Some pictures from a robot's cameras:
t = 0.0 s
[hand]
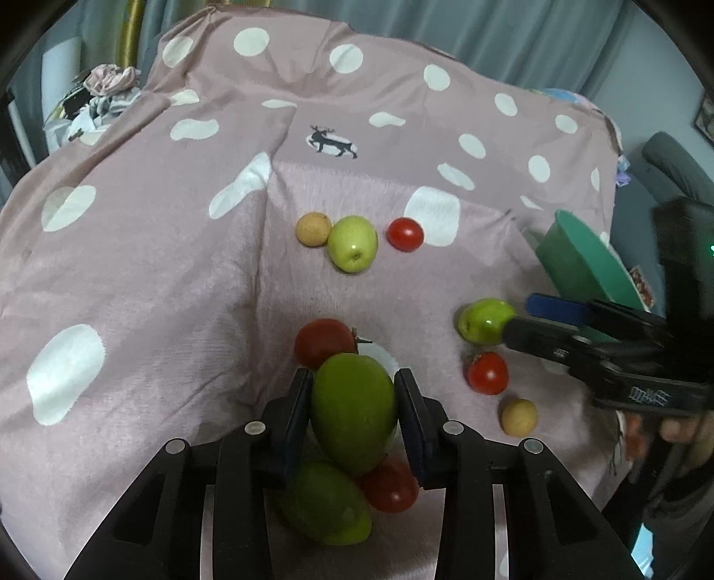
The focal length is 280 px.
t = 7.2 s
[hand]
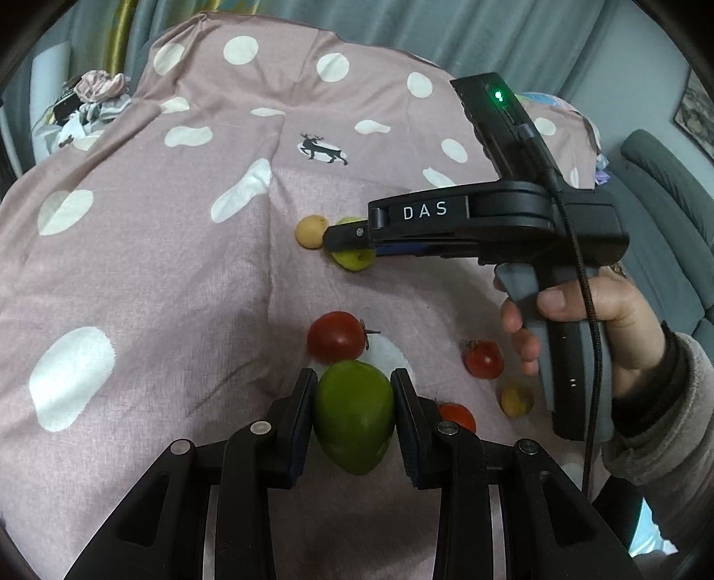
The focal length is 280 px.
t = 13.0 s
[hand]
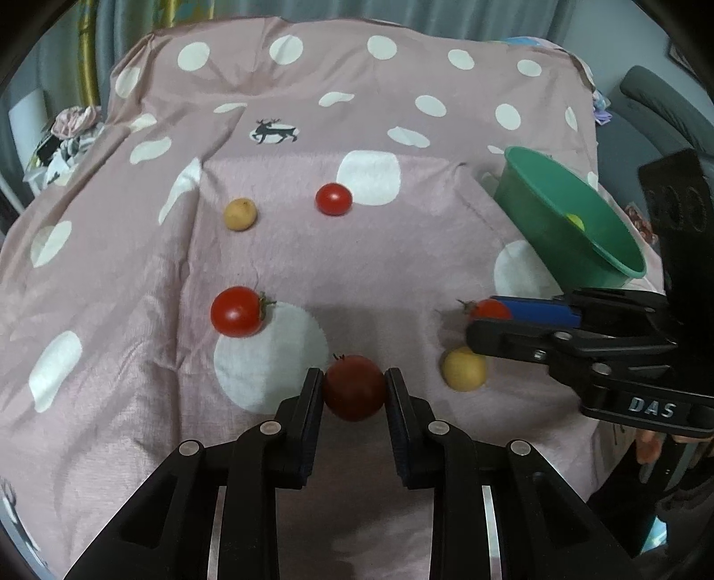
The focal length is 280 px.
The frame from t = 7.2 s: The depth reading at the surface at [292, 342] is 15.2 cm.
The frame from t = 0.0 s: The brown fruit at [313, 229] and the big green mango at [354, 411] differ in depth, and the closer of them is the big green mango.
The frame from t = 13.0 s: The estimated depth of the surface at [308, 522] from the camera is 9.7 cm.
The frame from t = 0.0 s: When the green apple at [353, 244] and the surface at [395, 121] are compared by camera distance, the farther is the surface at [395, 121].
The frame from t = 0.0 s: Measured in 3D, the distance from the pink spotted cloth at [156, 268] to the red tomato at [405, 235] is 19.0 cm.
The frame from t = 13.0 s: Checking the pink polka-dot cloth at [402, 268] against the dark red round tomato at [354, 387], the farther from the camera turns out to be the pink polka-dot cloth.
